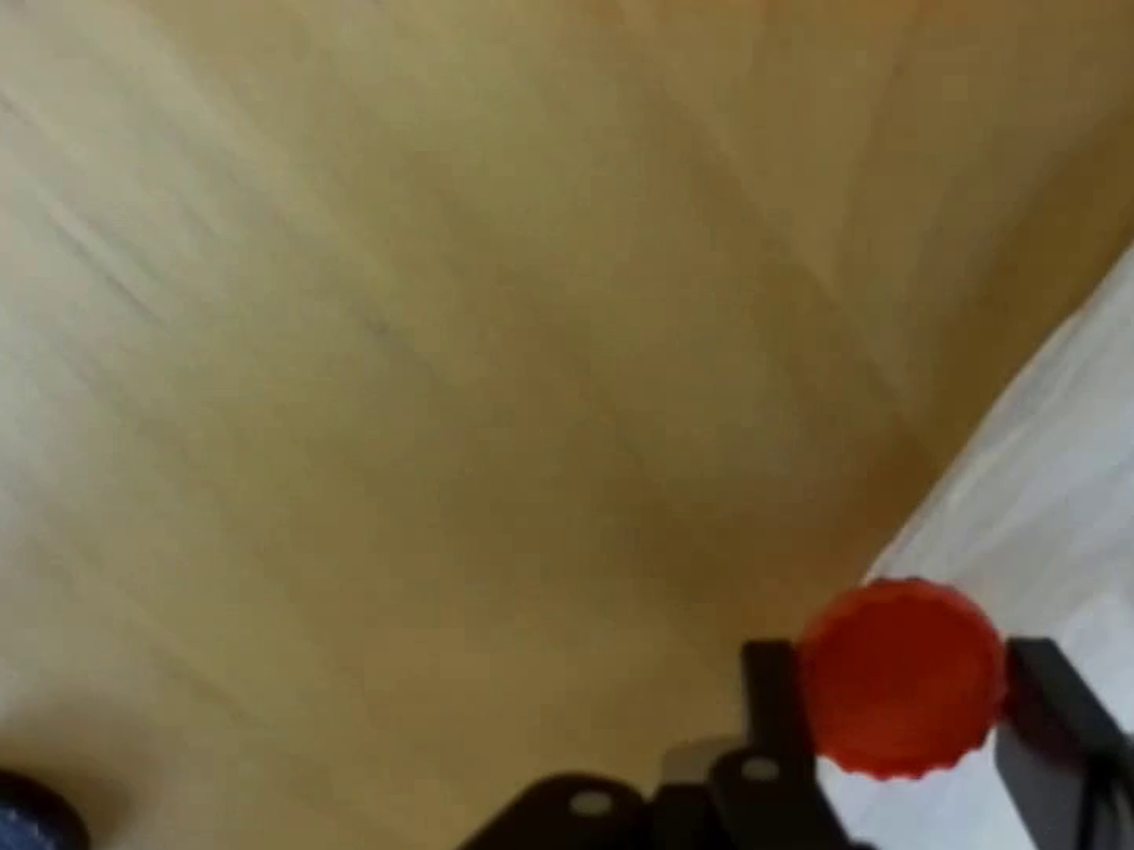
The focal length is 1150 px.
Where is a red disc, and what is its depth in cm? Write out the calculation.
Position in the image: (897, 649)
Edges: (897, 581), (906, 777)
Apparent span = √((906 − 897)² + (777 − 581)²) = 196 px
True span ≈ 2.8 cm
Depth = focal length × true span / apparent span = 1150 × 2.8 / 196 = 16.4 cm
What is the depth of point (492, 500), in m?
0.180
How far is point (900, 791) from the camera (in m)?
0.211
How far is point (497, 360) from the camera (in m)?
0.168
